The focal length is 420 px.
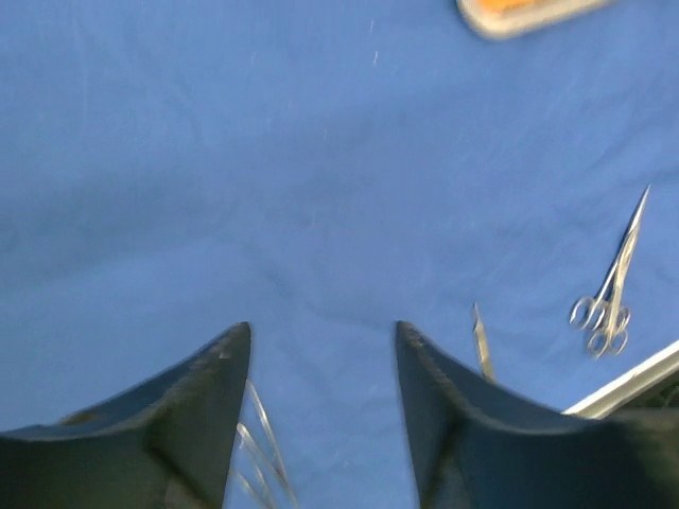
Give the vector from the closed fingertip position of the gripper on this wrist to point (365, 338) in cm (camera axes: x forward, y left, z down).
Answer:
(17.0, -2.3, 3.8)

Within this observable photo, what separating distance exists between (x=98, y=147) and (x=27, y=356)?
0.127 meters

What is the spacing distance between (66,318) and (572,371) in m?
0.448

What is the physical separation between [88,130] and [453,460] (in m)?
0.240

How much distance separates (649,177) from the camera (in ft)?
1.322

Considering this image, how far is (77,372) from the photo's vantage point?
0.808 feet

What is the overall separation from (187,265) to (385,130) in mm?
160

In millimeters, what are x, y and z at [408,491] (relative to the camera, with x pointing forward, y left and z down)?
(374, -57, 213)

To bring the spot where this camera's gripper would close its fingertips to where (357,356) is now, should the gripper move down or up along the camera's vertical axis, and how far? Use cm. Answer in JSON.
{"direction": "down", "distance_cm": 5.2}

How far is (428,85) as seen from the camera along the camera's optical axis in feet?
0.961

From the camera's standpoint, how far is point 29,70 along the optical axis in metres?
0.206

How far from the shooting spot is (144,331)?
25.6 cm

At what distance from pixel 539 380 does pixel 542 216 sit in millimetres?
167

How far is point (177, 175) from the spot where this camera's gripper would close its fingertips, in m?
0.150

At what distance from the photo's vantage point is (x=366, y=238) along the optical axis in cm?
29.9

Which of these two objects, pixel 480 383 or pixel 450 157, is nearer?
pixel 480 383

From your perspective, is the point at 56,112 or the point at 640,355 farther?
the point at 640,355

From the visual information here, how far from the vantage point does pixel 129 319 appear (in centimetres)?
25.1

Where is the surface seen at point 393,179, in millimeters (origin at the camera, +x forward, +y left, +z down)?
(297, -34, -56)

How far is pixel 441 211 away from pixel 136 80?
22.0cm

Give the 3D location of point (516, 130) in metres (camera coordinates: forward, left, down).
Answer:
(0.330, -0.136, -0.102)

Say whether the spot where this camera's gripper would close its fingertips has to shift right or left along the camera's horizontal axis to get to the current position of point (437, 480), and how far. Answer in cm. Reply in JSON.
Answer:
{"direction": "right", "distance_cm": 2.8}

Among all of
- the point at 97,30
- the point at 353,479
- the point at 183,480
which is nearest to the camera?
the point at 183,480

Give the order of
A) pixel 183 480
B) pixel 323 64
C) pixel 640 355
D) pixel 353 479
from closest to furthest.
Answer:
pixel 183 480 < pixel 323 64 < pixel 353 479 < pixel 640 355

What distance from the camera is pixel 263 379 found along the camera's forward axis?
0.294m

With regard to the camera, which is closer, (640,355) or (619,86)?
(619,86)

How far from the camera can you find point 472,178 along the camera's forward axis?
12.72 inches
